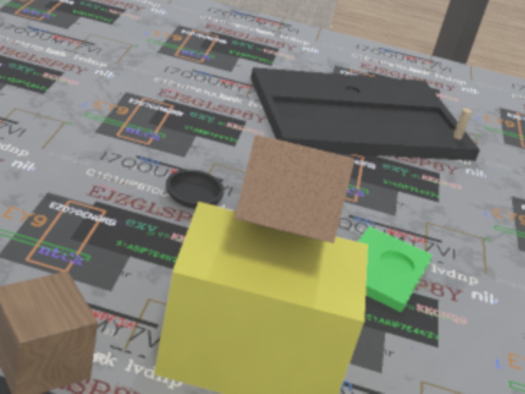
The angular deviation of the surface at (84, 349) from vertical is 0 deg.
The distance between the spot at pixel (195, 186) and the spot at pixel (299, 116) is 180 millimeters.
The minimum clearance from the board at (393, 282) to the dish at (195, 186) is 115 millimeters.
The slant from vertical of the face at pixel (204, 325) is 0 deg.
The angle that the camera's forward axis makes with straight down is 56 deg.
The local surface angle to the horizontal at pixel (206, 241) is 0 deg.
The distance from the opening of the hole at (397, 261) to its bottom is 5 millimeters.
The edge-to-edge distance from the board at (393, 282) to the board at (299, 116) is 126 millimeters.
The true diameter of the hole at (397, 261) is 28 millimeters.
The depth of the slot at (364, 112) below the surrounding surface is 7 millimeters.
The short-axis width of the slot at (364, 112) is 46 millimeters.
